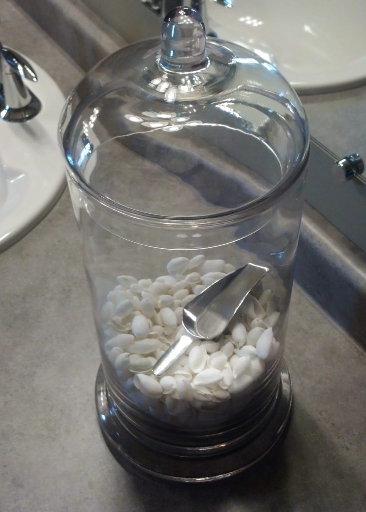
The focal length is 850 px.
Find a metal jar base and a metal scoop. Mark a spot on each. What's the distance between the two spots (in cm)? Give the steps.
Metal jar base: pixel (192, 465), depth ≈ 61.1 cm
Metal scoop: pixel (212, 312), depth ≈ 59.1 cm
Offset across the image ≈ 11.2 cm
Depth offset = 61.1 - 59.1 = 2.0 cm
Straight-line distance = √(offset across the image² + depth offset²) = √(11.2² + 2.0²) = 11.4 cm
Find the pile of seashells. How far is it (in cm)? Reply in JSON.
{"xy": [203, 359], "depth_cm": 57.2}
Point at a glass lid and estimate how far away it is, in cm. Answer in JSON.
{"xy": [185, 126], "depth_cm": 54.2}
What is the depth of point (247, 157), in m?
0.622
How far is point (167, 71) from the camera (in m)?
0.546
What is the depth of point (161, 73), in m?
0.549
